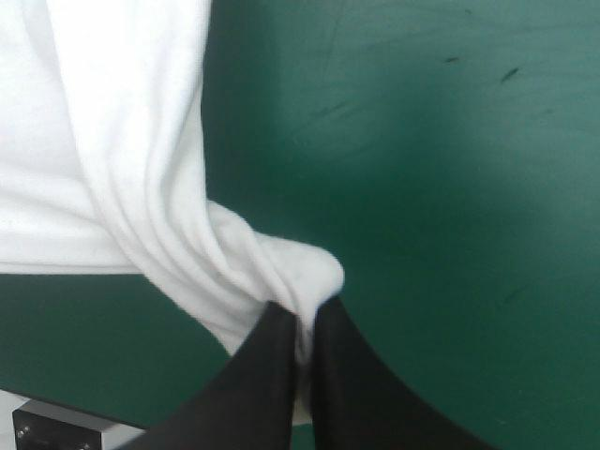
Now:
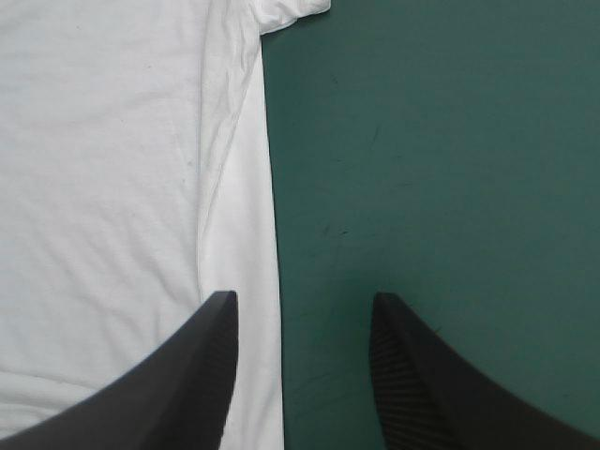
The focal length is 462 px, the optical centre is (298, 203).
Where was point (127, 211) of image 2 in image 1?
out of view
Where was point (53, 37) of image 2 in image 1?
out of view
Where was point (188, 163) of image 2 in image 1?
out of view
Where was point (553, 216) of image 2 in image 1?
out of view
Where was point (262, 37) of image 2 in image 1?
out of view
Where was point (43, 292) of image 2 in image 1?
out of view
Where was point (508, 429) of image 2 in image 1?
on the gripper
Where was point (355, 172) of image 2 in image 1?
out of view
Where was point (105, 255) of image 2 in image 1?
out of view
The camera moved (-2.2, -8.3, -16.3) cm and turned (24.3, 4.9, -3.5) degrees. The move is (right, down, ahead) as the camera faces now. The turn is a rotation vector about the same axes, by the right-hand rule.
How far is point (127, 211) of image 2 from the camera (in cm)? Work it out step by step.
Match in image 1: out of view, so can't triangulate
Depth ≈ 36.9 cm
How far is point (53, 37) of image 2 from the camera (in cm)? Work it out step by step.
Match in image 1: out of view, so can't triangulate
Depth ≈ 40.9 cm
